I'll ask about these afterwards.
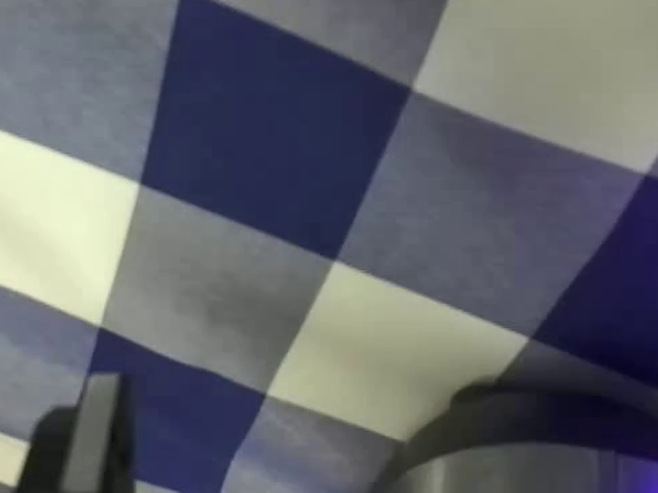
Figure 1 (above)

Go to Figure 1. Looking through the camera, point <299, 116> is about 7 inches away.
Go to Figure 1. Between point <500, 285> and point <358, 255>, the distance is 1 inch.
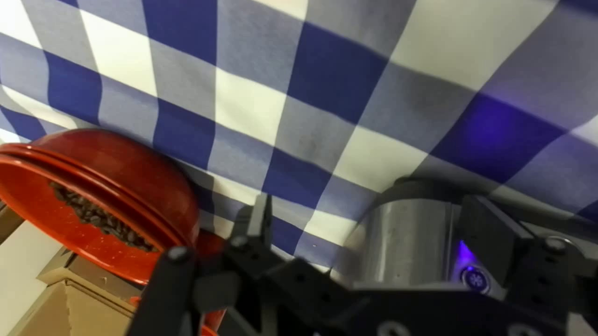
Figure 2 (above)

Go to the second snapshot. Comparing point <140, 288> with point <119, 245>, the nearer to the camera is point <119, 245>.
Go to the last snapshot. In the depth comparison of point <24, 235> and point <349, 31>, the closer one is point <349, 31>.
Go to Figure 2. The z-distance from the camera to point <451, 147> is 7 inches.
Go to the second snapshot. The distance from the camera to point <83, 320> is 29 inches.
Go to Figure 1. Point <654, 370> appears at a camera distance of 8 inches.
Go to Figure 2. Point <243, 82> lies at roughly 7 inches from the camera.
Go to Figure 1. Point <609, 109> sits 6 inches from the camera.
